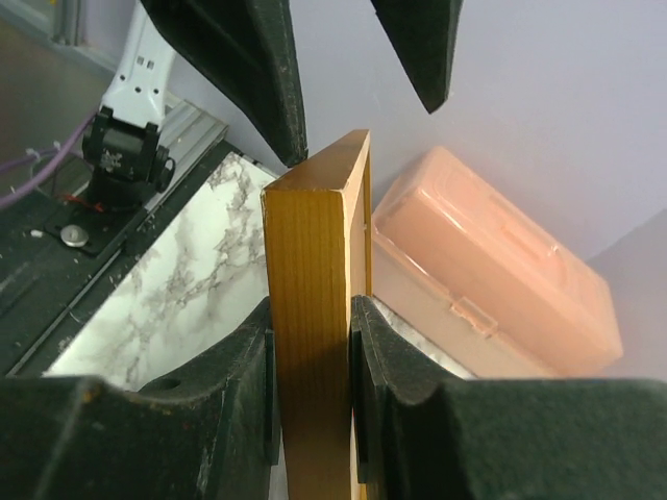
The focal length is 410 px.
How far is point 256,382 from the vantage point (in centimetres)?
8.5

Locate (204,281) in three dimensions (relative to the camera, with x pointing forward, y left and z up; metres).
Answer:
(0.560, 0.180, -0.041)

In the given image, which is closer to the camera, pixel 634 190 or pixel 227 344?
pixel 227 344

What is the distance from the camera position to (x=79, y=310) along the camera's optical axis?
457 mm

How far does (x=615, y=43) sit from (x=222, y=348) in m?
0.72

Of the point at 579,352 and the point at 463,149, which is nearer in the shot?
the point at 579,352

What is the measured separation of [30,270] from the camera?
1.488 feet

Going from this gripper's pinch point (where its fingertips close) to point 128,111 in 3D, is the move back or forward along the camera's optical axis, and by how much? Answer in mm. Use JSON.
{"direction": "forward", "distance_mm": 298}

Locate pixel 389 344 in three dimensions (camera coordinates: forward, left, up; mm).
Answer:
(96, -12, -22)

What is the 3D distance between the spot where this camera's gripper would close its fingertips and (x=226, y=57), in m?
0.10

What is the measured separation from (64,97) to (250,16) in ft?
2.12

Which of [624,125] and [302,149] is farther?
[624,125]

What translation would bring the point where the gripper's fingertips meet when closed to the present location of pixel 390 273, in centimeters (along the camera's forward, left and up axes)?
(50.5, -9.2, -1.4)

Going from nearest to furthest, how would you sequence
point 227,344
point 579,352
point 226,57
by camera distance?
point 227,344
point 226,57
point 579,352

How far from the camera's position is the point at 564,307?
59.8 centimetres

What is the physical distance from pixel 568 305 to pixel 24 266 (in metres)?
0.71

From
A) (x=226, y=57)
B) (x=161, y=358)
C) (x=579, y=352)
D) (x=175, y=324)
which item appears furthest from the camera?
(x=579, y=352)

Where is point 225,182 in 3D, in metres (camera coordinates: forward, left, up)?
(0.697, 0.189, 0.118)

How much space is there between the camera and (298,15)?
63.5cm

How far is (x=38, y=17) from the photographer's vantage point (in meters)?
0.69

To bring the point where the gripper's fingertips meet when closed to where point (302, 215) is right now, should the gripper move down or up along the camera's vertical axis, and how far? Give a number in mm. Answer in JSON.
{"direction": "up", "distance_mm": 29}

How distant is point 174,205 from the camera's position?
2.010 ft

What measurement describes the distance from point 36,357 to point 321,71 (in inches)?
22.30

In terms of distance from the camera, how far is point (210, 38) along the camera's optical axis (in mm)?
157

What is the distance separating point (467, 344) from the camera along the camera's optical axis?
669 mm

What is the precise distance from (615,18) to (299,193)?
2.239 ft

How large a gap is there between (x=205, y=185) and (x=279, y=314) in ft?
2.00
